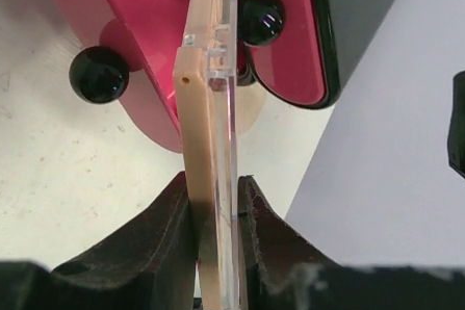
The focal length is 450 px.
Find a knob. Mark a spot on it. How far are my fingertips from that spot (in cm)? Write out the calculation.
Where the fingertips would meet: pixel (217, 178), depth: about 14.9 cm
Knob: pixel (98, 69), depth: about 23.2 cm
Ahead = object depth - fingertip depth = 23.2 - 14.9 = 8.3 cm
Right of the fingertips: about -6.4 cm
Down from the fingertips: about -4.7 cm
Distance = sqrt(ahead^2 + right^2 + down^2) = sqrt(8.3^2 + (-6.4)^2 + (-4.7)^2) = 11.5 cm
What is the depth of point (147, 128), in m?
0.303
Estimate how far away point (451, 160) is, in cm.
34.9
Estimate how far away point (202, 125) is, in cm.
9.9
